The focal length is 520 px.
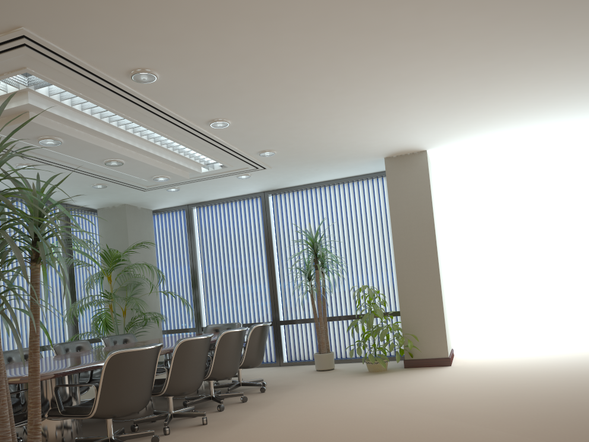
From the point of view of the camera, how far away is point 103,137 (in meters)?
5.46

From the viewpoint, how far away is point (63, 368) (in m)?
3.99

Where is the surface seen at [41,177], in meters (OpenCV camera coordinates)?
(-3.37, -0.57, 7.05)

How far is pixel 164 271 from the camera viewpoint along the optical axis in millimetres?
9811

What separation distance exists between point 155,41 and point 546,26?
2.98m

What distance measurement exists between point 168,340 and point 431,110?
163 inches

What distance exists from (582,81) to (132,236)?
7.01 m

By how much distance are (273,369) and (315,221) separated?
8.49ft

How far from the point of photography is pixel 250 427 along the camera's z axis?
4569 mm

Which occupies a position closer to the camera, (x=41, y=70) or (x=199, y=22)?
(x=199, y=22)

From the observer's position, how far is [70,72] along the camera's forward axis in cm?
420

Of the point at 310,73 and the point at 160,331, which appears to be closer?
the point at 310,73

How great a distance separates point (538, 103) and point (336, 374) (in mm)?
4256

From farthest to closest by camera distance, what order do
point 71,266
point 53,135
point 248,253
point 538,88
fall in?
point 248,253 > point 71,266 > point 538,88 > point 53,135

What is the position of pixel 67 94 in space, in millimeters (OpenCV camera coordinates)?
(-1986, -1097, 4730)

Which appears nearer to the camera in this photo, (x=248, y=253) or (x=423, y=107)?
(x=423, y=107)

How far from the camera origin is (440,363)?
7.12 meters

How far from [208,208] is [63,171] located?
3.22m

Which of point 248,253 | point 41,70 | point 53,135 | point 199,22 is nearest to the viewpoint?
point 199,22

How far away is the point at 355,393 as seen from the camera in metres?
5.72

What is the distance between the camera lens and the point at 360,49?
14.2 ft

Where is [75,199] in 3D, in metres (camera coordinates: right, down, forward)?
(-3.51, -0.33, 8.48)

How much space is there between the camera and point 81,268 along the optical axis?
897 cm
